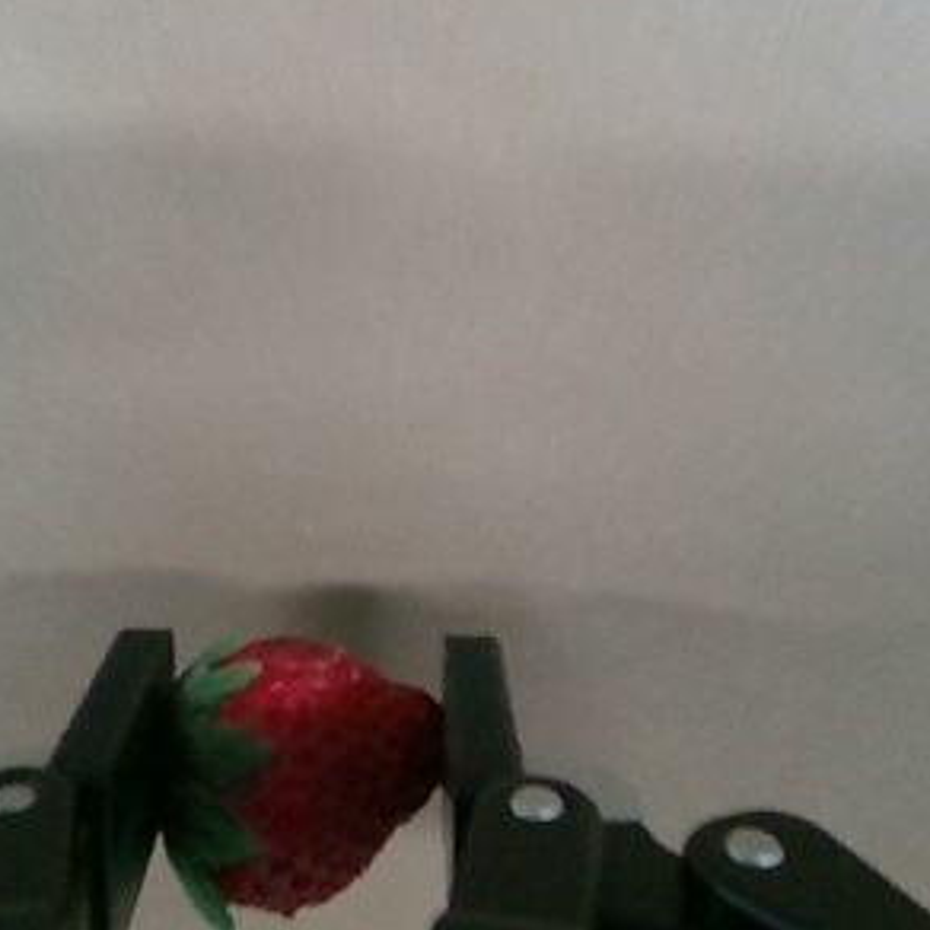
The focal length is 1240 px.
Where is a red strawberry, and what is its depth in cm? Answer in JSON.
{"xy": [310, 775], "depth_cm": 13.4}
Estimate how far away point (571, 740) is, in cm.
17.6
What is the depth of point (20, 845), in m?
0.109
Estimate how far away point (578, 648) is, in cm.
17.3
